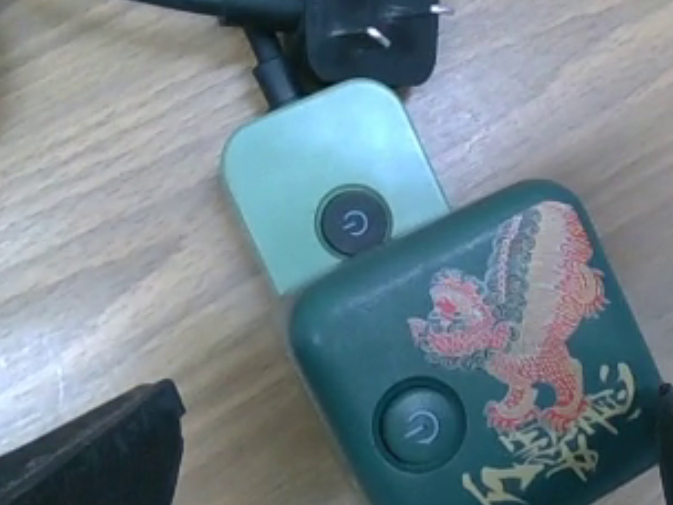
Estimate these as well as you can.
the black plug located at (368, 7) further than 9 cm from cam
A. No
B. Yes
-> B. Yes
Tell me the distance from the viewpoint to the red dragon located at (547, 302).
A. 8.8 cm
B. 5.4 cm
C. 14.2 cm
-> C. 14.2 cm
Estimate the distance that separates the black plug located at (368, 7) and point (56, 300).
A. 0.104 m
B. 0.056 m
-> A. 0.104 m
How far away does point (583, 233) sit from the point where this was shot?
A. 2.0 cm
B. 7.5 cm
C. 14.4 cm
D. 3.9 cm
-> C. 14.4 cm
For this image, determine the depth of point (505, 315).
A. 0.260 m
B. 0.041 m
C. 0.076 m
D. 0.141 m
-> D. 0.141 m
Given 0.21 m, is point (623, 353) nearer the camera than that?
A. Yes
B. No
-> A. Yes
